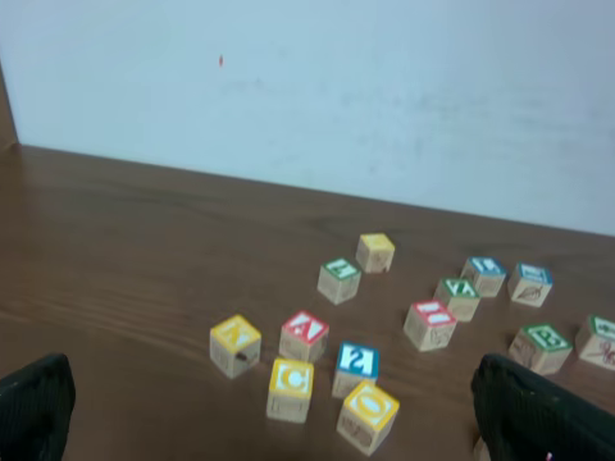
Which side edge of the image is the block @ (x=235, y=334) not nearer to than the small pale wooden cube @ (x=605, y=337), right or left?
right
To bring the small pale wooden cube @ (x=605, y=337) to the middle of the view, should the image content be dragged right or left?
left
